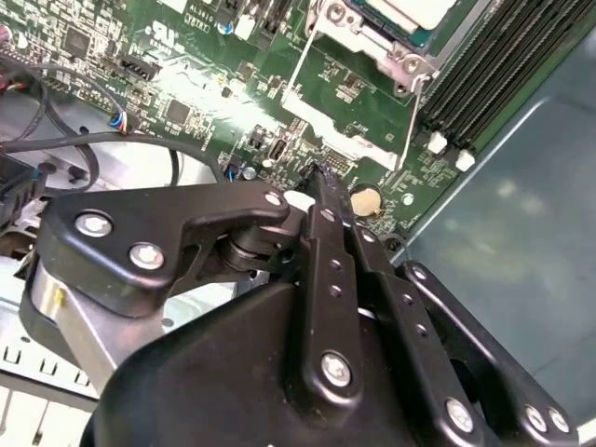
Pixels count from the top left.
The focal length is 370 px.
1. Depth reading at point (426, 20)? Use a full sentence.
The range from the camera to point (426, 20) is 0.174 m.
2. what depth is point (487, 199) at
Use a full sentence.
Point (487, 199) sits 0.200 m from the camera.
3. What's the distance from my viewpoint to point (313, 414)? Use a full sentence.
The depth of point (313, 414) is 0.061 m.
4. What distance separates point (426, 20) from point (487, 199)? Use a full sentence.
Between point (426, 20) and point (487, 199), the distance is 0.098 m.
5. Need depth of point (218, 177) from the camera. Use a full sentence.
Point (218, 177) sits 0.201 m from the camera.
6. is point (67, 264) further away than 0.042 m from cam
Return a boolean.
true
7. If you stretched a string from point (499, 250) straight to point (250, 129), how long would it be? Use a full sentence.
As the crow flies, point (499, 250) to point (250, 129) is 0.146 m.
